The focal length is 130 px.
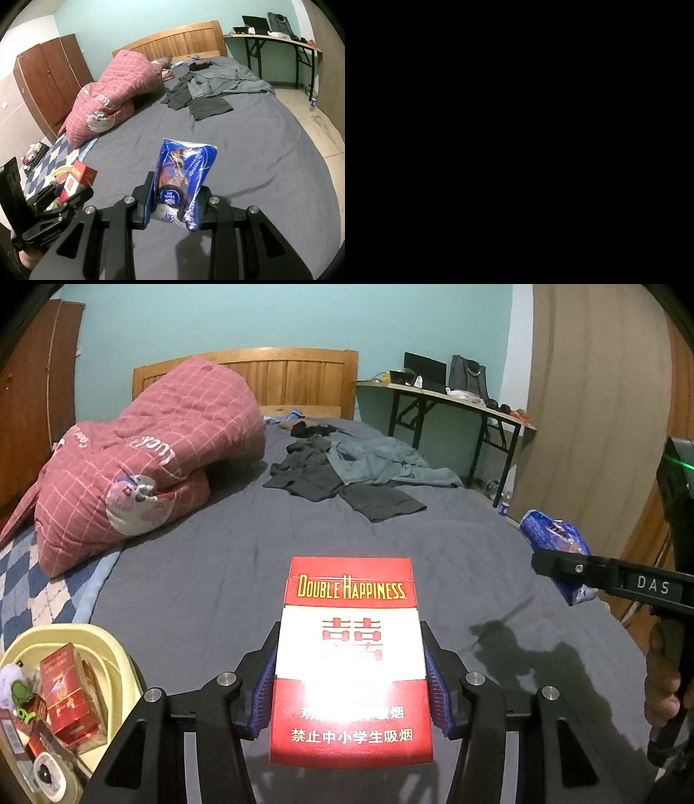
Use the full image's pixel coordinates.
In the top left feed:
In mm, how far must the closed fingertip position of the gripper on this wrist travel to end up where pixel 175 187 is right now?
36

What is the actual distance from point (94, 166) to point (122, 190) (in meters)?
0.19

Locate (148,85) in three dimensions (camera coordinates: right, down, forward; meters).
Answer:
(-0.105, -0.268, 0.572)

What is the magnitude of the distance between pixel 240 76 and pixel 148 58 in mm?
1291

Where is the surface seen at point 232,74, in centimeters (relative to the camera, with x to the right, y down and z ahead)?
(31.7, -35.3, 57.0)

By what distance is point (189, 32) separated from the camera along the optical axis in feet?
3.70

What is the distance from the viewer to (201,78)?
526 mm

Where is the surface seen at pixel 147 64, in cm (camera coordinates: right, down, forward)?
(-11.7, -38.2, 56.3)

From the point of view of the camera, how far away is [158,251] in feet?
0.54

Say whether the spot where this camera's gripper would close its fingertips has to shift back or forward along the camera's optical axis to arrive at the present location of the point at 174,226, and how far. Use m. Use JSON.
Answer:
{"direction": "forward", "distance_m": 0.065}

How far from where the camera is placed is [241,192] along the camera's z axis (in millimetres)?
199

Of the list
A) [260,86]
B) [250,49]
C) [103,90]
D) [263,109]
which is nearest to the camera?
[263,109]

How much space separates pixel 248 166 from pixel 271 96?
14.30 inches

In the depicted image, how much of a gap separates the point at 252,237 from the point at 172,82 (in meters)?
0.89

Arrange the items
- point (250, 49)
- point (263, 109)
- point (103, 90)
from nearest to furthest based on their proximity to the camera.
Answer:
1. point (263, 109)
2. point (103, 90)
3. point (250, 49)

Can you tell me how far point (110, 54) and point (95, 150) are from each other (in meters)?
1.74

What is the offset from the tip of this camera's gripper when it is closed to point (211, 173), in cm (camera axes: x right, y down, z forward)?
(7.9, 2.5, 12.4)

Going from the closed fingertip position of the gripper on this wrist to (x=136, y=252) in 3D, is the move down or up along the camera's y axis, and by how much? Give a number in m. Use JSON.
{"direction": "down", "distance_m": 0.158}

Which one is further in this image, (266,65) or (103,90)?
(266,65)

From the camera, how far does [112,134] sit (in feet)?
1.73

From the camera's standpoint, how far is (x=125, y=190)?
289mm

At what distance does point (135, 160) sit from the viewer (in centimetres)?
35.8

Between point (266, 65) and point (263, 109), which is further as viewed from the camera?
point (266, 65)

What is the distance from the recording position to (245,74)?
0.60m

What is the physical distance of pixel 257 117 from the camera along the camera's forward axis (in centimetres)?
32.6

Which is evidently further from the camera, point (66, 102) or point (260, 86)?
point (66, 102)

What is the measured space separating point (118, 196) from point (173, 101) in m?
0.41
